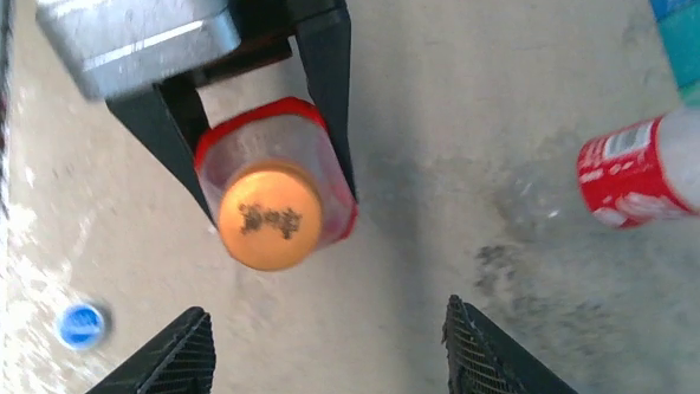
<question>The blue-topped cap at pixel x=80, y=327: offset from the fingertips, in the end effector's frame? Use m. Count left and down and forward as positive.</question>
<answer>[0.164, 0.162, 0.151]</answer>
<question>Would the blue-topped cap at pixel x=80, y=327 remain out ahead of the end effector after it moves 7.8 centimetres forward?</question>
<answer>Yes.</answer>
